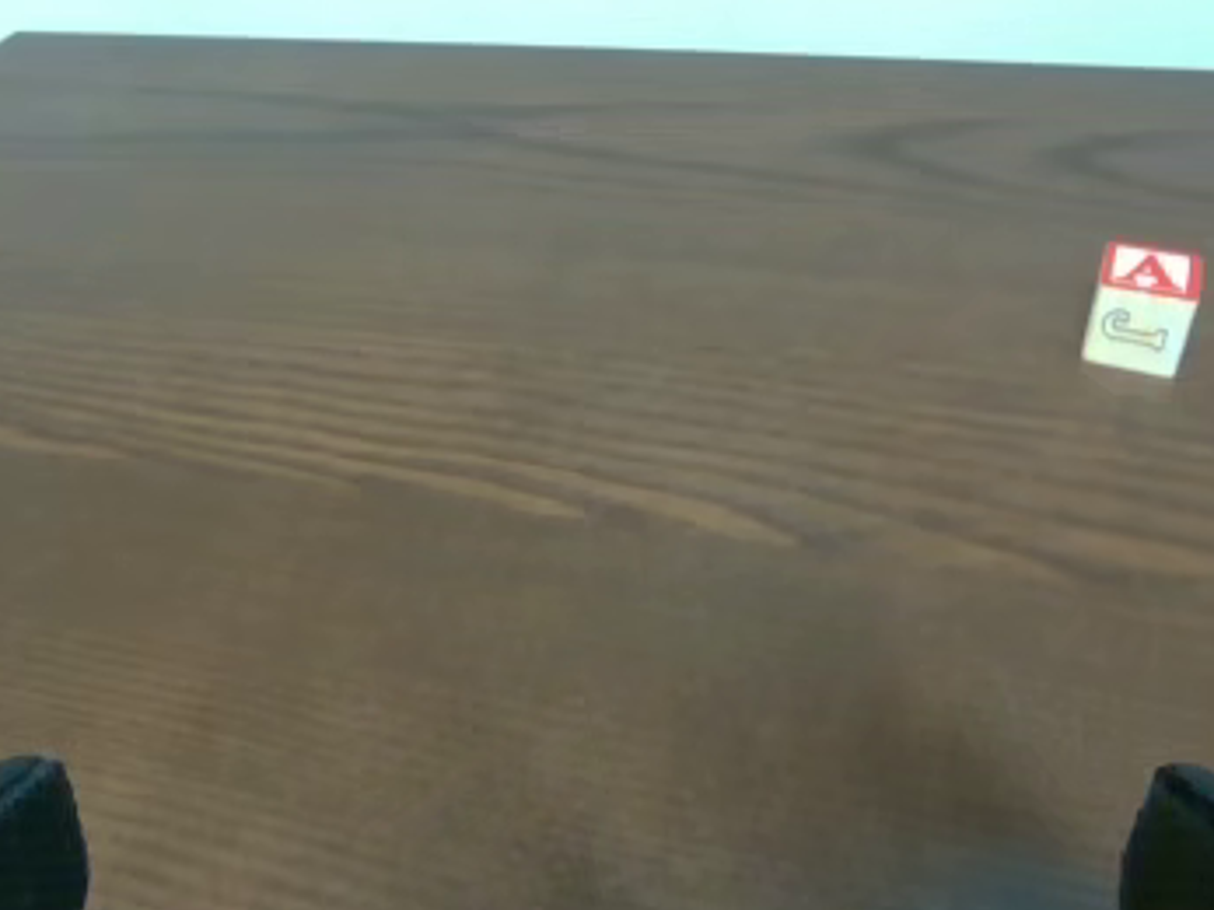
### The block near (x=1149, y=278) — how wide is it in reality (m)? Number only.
0.029

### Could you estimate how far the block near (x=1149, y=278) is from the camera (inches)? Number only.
14.2

